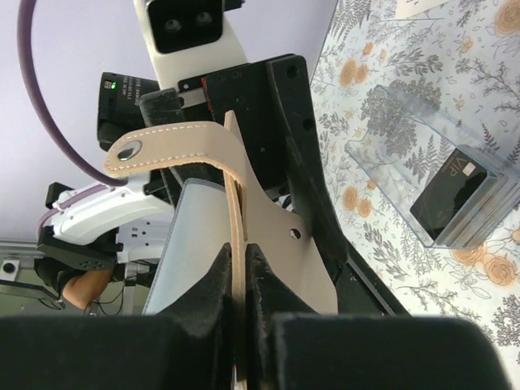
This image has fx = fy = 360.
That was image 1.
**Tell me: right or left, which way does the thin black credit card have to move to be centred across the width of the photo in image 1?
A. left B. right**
A

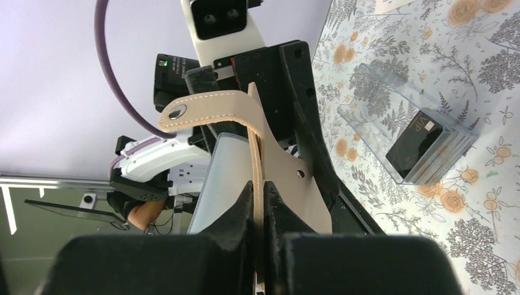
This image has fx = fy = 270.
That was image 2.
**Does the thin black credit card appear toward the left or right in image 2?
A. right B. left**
A

